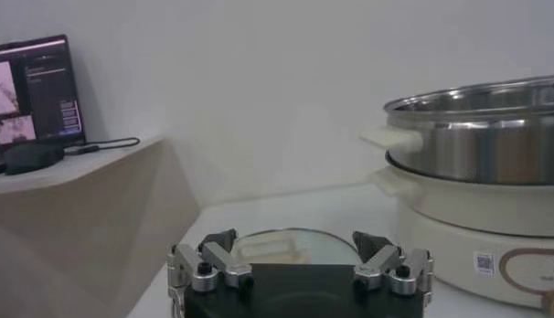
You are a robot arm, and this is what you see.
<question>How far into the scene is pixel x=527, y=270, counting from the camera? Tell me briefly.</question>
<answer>Approximately 11.7 in.</answer>
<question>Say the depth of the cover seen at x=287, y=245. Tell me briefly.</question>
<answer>Somewhere near 16.6 in.</answer>
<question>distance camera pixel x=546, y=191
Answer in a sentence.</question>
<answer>It's roughly 10.6 in from the lens.</answer>
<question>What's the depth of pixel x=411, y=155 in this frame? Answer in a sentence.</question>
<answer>I'd estimate 14.3 in.</answer>
